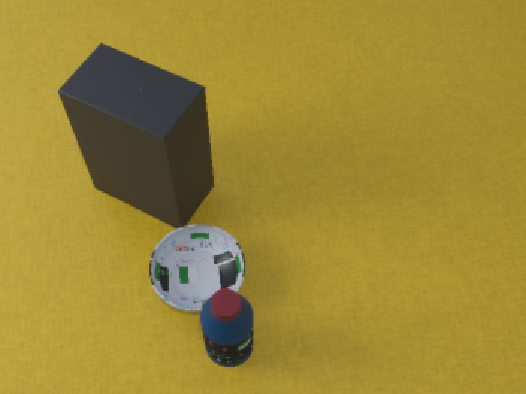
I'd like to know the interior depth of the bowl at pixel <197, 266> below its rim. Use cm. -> 3.0
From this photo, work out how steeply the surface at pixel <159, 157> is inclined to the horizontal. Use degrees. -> 90
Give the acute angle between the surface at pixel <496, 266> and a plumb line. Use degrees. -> 90
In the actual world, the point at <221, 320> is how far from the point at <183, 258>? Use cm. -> 16.6
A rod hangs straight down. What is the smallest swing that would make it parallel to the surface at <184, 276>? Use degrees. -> 89
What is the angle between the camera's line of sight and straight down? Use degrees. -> 33
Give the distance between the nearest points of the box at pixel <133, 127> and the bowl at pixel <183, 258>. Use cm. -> 1.3
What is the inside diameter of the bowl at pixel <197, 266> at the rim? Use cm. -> 10.6
